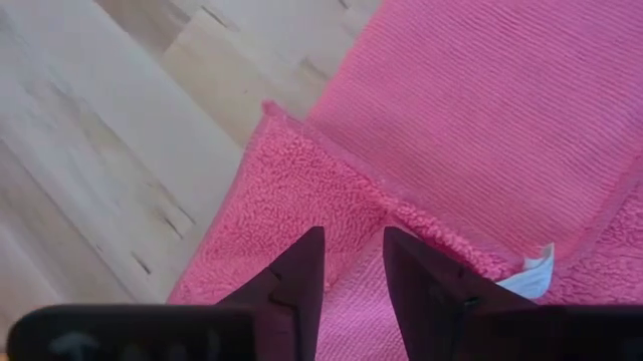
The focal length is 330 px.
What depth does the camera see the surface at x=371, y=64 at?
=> 15.4 centimetres
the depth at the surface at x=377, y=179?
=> 13.9 centimetres
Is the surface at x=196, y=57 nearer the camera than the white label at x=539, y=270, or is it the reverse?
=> the white label at x=539, y=270
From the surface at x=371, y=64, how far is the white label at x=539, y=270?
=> 11.0 centimetres
